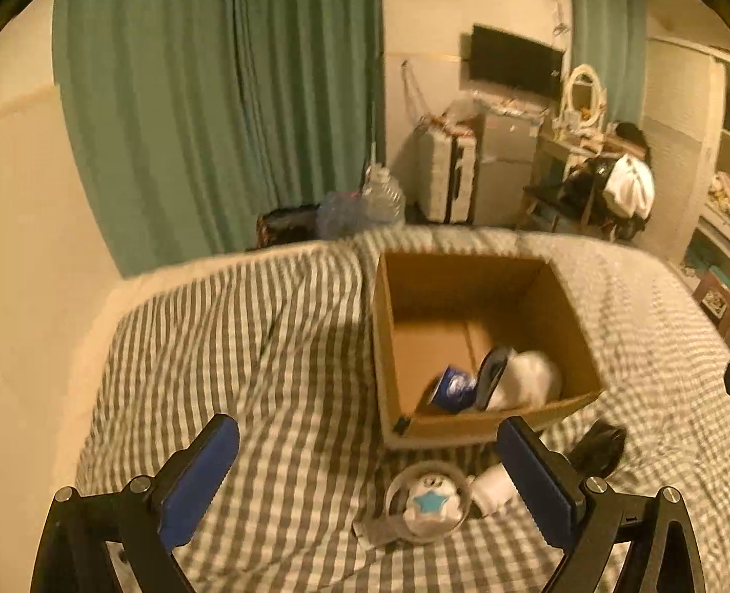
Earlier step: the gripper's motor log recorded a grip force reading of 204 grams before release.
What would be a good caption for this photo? A two-armed gripper reaches over a checked bedspread with a box and a few small items on it.
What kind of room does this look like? A bedroom
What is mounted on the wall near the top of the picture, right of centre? It is a black flat-screen TV.
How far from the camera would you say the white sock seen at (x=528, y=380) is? ~11.1 inches
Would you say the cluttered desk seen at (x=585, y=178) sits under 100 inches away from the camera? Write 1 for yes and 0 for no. 1
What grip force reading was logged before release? The logged grip force reading was 204 grams.
